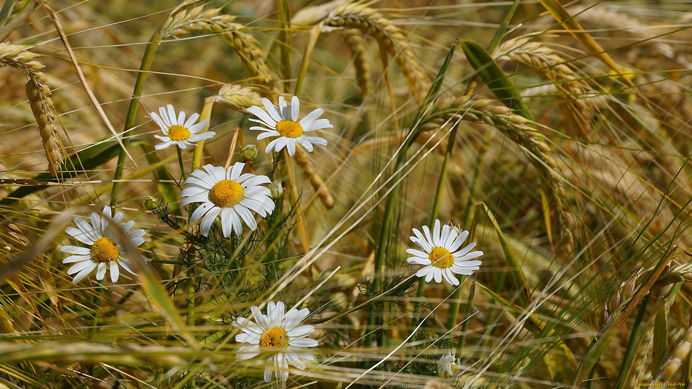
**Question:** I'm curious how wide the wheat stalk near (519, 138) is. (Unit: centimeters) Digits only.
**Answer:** 1.0

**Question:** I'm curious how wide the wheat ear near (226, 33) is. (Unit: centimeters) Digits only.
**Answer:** 1.2

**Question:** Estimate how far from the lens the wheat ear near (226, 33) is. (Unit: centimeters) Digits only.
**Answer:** 24.3

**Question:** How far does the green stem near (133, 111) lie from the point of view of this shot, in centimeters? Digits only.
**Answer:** 22.5

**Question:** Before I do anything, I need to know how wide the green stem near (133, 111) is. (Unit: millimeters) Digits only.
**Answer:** 4

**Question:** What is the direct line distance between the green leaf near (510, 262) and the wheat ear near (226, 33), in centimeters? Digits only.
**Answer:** 18.0

